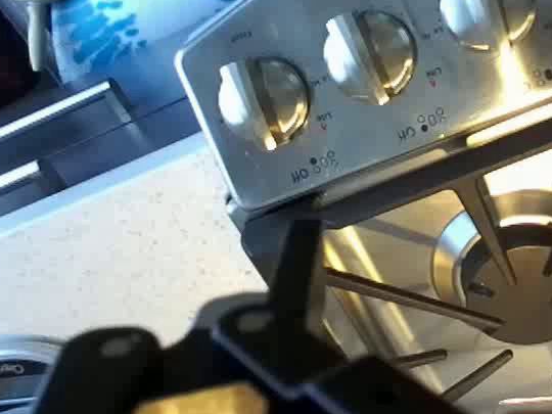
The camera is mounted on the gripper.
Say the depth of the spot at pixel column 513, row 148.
Around 41 cm.
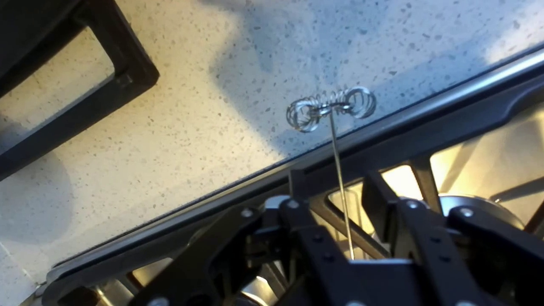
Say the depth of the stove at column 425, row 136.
Around 19 cm.
